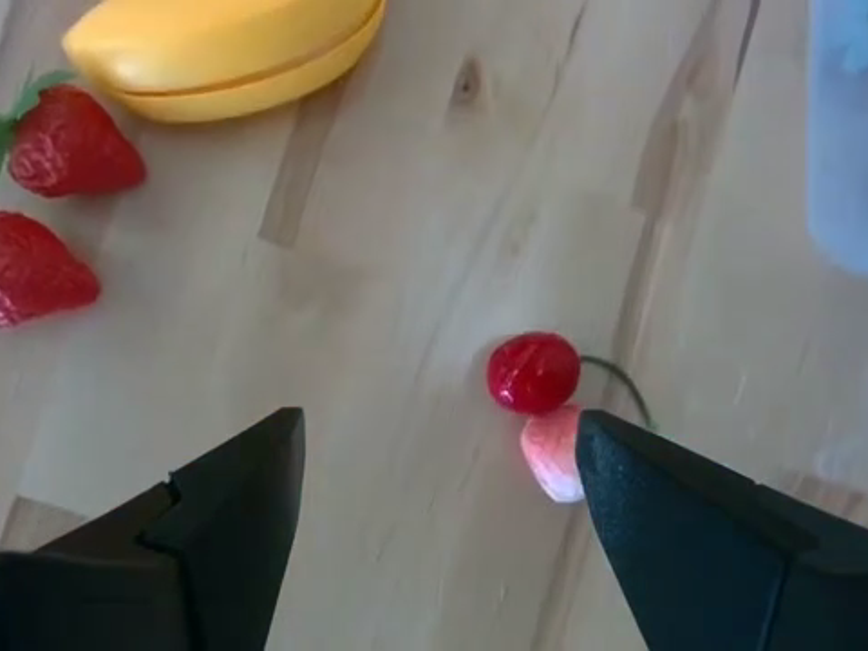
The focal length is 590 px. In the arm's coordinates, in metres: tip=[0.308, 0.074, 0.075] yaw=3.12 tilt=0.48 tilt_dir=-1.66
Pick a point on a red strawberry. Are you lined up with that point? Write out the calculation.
Red strawberry: pixel (17, 279)
Where the gripper would land: (415, 422)
Gap right in the picture ≈ -0.108 m
Gap up in the picture ≈ 0.038 m
Picture right, in the arm's axes = (cos(yaw), sin(yaw)) = (cos(3.12), sin(3.12)) = (-1.000, 0.022)
Picture up, in the arm's axes = (-sin(yaw), cos(yaw)) = (-0.022, -1.000)
Move = gap right · picture right + gap up · picture up = -0.108 · (-1.000, 0.022) + 0.038 · (-0.022, -1.000) = (0.107, -0.040) m
Target = tip + move = (0.308, 0.074) + (0.107, -0.040) = (0.415, 0.034) m
Distance to move = √(0.107² + (-0.040)²) = 0.114 m
Lined up (within 0.02 m)? 0.114 ≥ 0.02, so no
